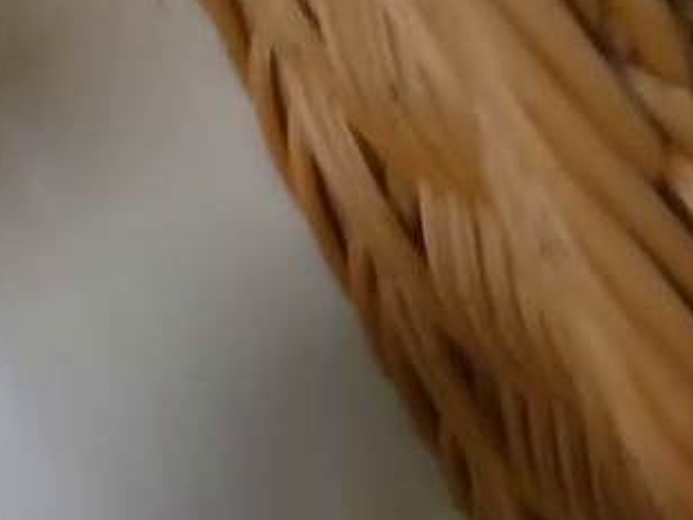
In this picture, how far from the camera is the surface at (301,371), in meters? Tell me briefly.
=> Along the camera's viewing axis, the surface at (301,371) is 0.154 m out.
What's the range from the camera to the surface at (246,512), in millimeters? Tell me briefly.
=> In this image, the depth of the surface at (246,512) is roughly 148 mm.
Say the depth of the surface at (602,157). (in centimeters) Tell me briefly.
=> The range from the camera to the surface at (602,157) is 9.5 cm.
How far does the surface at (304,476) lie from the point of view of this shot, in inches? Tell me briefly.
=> The distance between the lens and the surface at (304,476) is 6.0 in.
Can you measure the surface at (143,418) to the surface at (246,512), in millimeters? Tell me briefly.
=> The surface at (143,418) and the surface at (246,512) sit about 17 mm from each other.
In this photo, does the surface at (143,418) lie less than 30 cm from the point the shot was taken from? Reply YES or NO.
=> YES.
